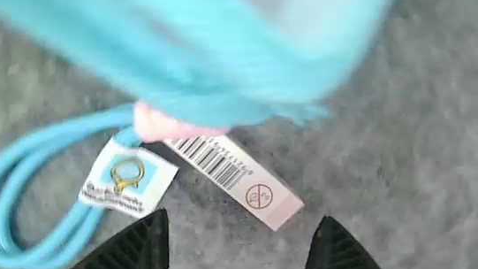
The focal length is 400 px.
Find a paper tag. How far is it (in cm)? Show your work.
Location: (235, 180)
Edge pixels: (221, 189), (248, 155)
Span in the image = sqrt((248 - 221)^2 + (189 - 155)^2) = 43 px
Physical span ≈ 1.6 cm
Distance from the camera = focal length * physical span / span in the image = 400 * 1.6 / 43 = 14.9 cm
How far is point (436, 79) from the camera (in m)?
0.156
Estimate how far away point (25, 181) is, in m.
0.154
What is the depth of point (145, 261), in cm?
11.1
